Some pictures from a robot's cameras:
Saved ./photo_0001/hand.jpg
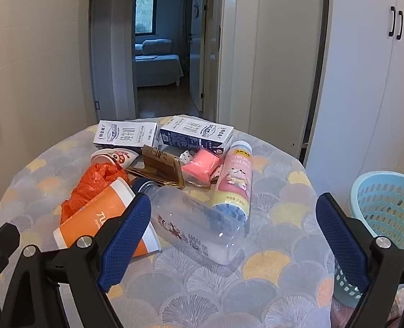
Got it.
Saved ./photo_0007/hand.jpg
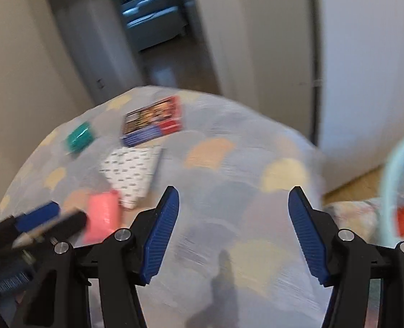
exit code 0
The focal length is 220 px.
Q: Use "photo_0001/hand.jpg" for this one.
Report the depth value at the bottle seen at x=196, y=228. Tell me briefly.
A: Close to 9.8 inches.
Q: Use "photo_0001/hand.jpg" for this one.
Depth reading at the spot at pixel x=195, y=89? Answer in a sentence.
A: It's roughly 112.4 inches from the lens.
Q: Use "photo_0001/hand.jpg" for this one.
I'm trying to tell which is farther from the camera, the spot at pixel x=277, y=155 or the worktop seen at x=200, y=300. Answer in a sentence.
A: The spot at pixel x=277, y=155 is farther.
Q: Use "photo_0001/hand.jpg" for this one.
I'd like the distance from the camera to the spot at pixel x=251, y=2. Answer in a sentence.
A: It's 34.9 inches away.
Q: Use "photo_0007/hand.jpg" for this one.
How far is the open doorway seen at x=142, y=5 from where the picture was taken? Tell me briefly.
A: Close to 137.4 inches.
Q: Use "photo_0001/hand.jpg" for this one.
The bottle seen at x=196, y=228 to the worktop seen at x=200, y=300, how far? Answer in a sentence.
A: That's roughly 3.3 inches.
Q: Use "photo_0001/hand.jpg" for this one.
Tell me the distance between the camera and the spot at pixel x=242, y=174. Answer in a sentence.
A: The depth is 12.1 inches.
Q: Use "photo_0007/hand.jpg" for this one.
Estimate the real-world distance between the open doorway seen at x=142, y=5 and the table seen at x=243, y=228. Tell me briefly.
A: About 187.2 inches.
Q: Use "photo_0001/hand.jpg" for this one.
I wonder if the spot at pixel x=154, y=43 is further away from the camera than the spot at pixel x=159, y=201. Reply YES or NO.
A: YES
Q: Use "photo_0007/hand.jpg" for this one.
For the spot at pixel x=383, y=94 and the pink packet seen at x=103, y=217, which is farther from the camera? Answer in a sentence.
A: The spot at pixel x=383, y=94 lies farther out.
